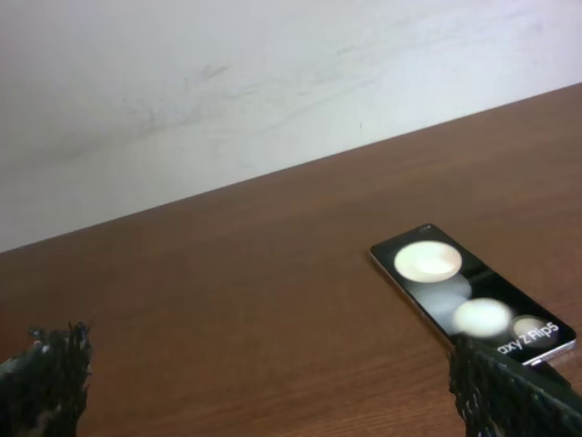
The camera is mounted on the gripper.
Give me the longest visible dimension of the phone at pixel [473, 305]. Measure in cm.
16.9
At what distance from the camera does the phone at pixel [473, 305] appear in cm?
29.7
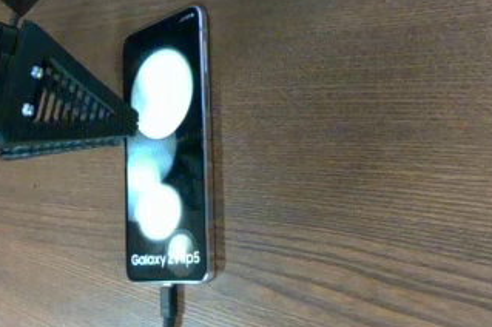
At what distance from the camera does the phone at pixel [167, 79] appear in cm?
31.5
